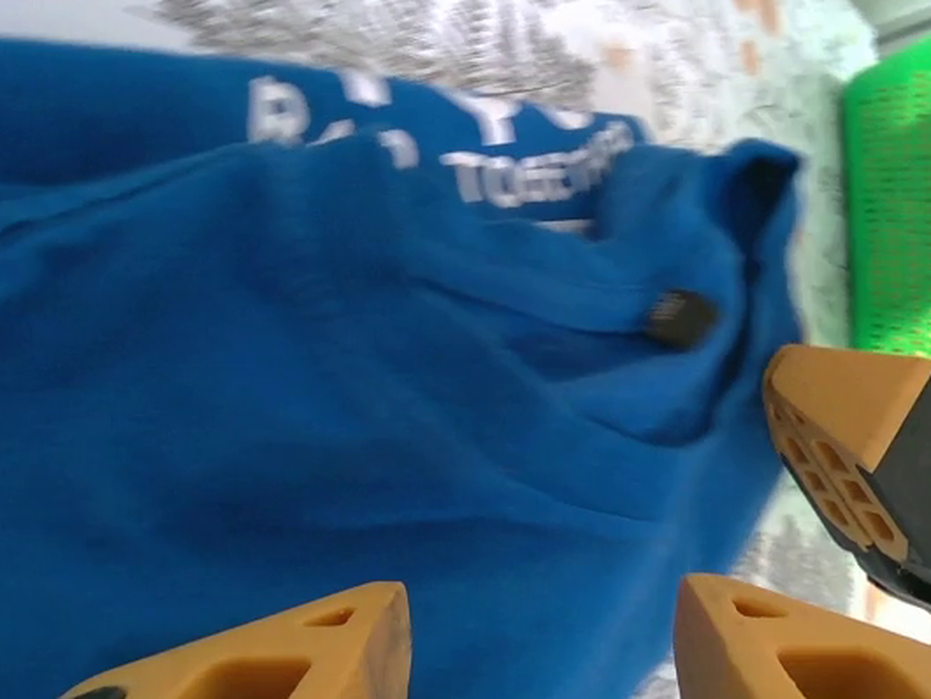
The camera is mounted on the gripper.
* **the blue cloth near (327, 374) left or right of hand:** left
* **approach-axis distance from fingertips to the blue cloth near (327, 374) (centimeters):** 3.6
